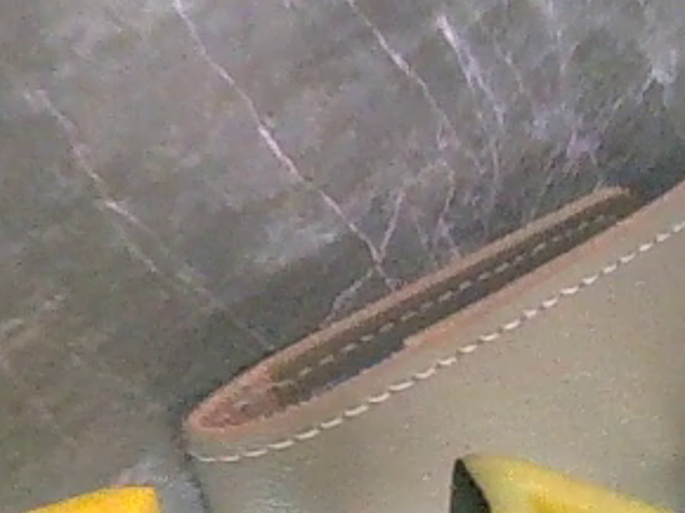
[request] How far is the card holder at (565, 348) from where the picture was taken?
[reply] 0.115 m
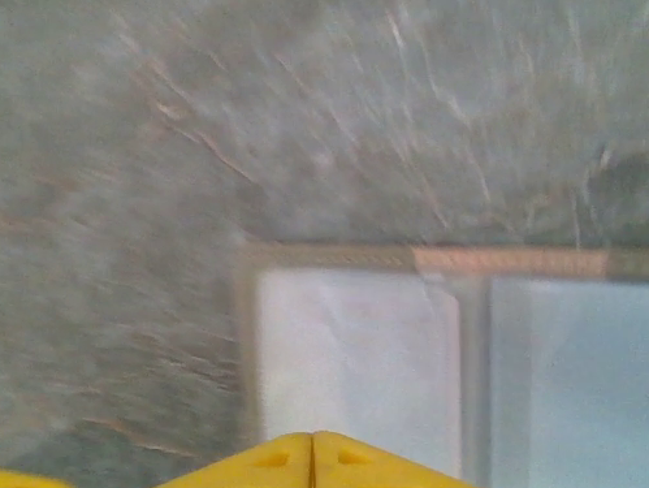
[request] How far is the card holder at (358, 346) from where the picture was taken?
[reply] 0.146 m
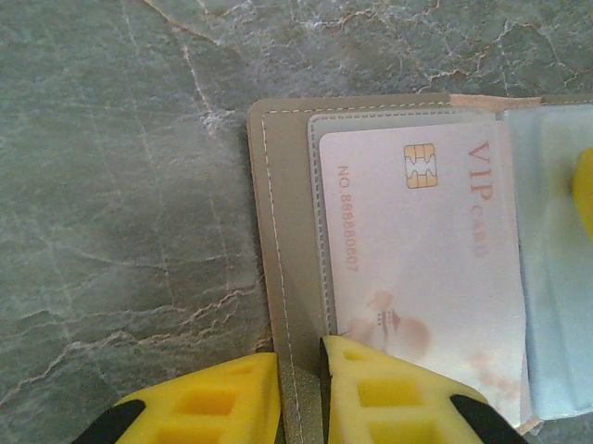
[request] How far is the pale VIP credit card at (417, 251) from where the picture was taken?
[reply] 0.098 m
